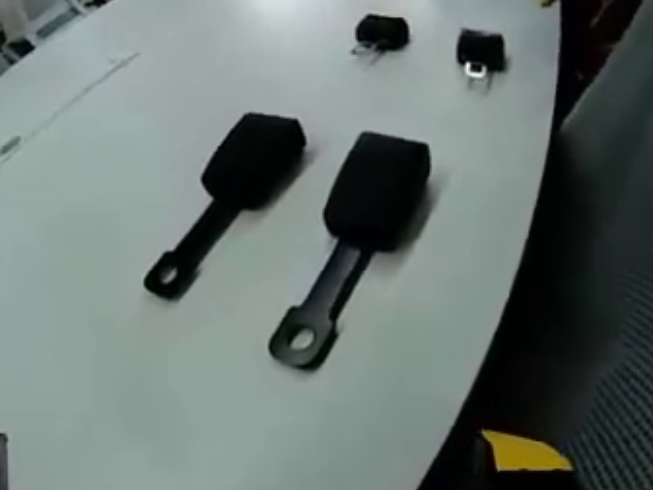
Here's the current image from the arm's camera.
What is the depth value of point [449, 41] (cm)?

About 41 cm.

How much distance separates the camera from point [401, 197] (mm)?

About 244 mm.

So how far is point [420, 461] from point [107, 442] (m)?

About 0.17 m.

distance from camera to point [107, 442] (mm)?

About 189 mm.

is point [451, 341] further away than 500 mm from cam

Nope.

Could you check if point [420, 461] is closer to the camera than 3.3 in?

Nope.

